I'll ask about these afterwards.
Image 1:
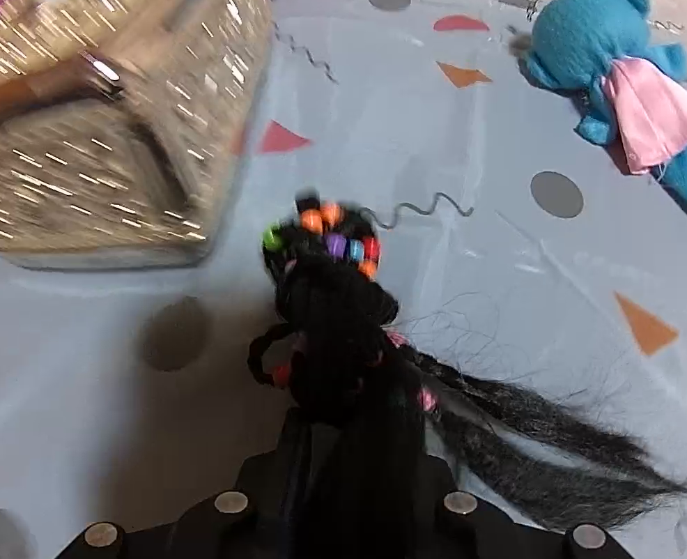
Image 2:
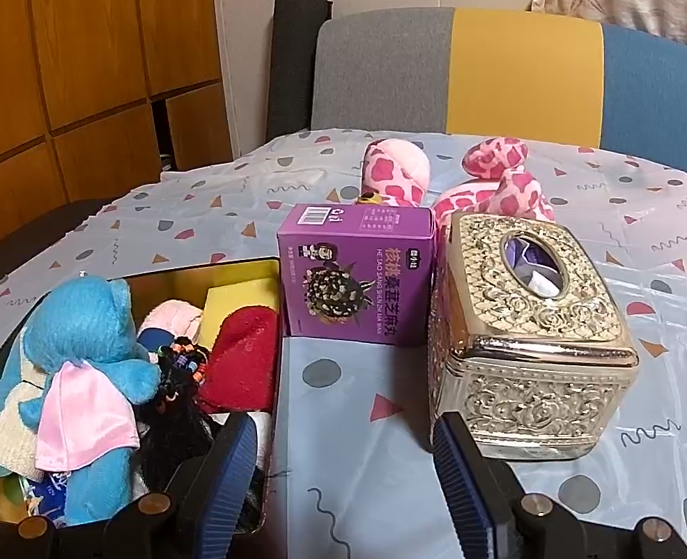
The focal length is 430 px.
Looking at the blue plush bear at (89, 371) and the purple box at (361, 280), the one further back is the purple box.
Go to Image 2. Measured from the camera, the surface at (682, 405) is 27.2 cm away.
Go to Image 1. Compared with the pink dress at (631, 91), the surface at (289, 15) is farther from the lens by 8.3 cm.
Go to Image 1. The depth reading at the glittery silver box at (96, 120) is 10.9 cm.
